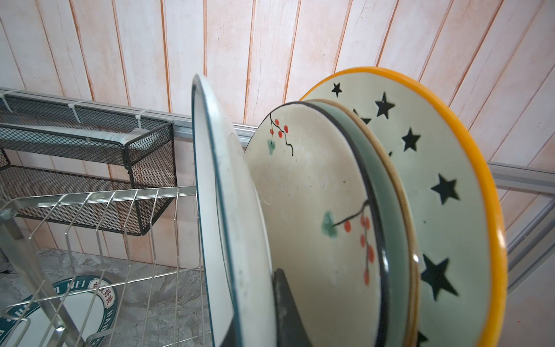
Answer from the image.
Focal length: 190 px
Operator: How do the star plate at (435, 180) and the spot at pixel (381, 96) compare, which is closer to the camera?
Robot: Should be the star plate at (435, 180).
